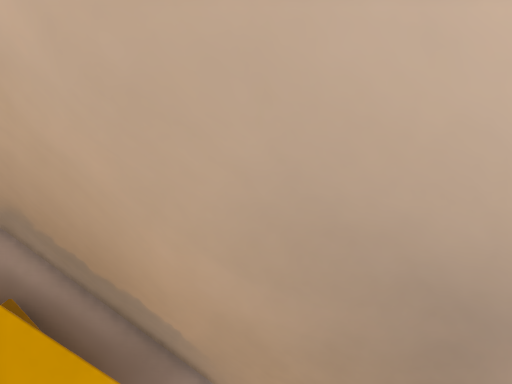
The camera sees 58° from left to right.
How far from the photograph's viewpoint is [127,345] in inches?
33.62

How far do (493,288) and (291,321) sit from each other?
22.3cm

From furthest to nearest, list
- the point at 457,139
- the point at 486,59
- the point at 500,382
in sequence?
the point at 500,382, the point at 457,139, the point at 486,59

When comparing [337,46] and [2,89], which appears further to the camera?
[2,89]

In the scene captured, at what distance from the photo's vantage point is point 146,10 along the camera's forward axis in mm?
258

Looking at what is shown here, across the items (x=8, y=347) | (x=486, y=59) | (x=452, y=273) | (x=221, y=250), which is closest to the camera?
(x=486, y=59)

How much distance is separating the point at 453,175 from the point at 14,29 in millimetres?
334

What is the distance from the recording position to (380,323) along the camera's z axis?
35.0cm

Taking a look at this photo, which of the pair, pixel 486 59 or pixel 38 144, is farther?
pixel 38 144

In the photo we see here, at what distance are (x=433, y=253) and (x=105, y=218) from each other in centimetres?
39.4

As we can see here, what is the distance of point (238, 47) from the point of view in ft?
0.782

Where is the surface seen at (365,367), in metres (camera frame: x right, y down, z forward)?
(0.099, 0.159, 0.419)

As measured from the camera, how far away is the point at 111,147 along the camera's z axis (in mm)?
403

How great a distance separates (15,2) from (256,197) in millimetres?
221

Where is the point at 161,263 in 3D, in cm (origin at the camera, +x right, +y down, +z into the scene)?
(-11.0, 8.4, 54.0)

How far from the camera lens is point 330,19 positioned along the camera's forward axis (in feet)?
0.648

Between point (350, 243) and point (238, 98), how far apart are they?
118 millimetres

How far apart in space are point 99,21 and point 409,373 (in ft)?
1.154

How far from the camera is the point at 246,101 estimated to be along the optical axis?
263 mm

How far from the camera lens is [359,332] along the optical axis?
37.9 centimetres

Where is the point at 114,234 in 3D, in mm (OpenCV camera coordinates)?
(-173, 52, 564)

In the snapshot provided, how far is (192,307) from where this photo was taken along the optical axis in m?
0.589

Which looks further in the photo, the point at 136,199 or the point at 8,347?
the point at 8,347
